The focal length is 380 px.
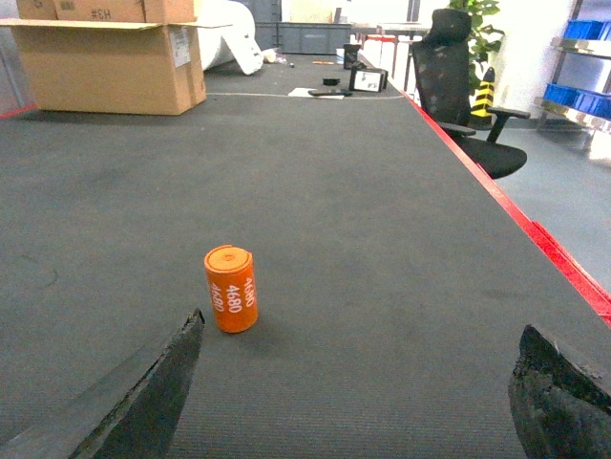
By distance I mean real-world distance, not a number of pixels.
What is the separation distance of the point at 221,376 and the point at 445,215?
1.513 ft

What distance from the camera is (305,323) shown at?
0.416 meters

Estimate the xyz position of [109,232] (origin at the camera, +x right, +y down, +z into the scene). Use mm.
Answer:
(-303, -8, 571)

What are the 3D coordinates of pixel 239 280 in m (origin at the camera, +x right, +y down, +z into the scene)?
(-0.070, 0.041, 0.368)

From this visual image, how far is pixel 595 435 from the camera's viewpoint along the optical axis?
7.2 cm

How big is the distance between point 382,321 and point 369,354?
4.9cm

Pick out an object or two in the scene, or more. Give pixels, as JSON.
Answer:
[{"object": "black office chair", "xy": [458, 91]}]

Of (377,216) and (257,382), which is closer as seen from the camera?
(257,382)

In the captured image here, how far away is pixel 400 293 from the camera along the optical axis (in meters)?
0.466

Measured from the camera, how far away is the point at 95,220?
60.3 cm

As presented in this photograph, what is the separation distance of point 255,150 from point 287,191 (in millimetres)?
247

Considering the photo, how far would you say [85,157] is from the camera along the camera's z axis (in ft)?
2.809

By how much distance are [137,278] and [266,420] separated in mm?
255

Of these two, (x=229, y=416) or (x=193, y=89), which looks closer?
(x=229, y=416)

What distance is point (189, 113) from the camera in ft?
4.004

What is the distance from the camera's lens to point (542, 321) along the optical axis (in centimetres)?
42.8

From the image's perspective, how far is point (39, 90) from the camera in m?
1.168

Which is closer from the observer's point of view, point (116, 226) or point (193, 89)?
point (116, 226)
